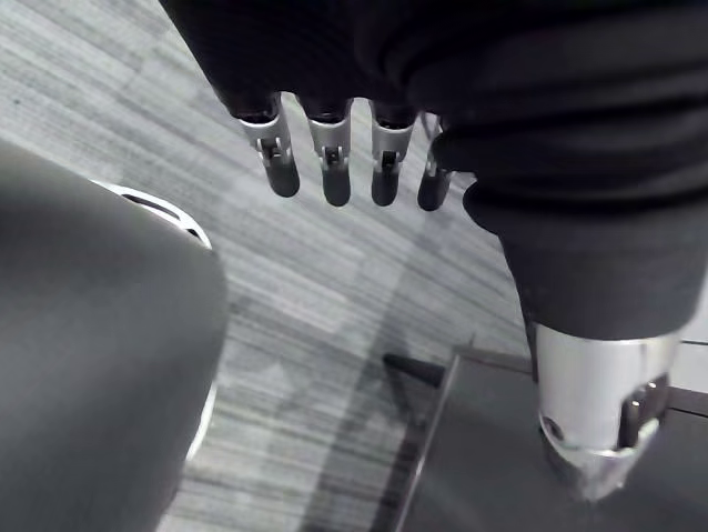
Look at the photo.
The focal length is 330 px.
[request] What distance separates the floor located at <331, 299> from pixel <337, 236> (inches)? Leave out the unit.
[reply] 5.0
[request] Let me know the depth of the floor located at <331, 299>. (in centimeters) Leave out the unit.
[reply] 65.3
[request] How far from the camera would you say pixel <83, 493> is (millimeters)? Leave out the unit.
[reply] 110
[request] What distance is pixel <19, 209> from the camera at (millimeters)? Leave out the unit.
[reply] 116
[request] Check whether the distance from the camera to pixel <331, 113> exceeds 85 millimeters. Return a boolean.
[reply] true
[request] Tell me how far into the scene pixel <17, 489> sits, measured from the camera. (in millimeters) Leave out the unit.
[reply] 91
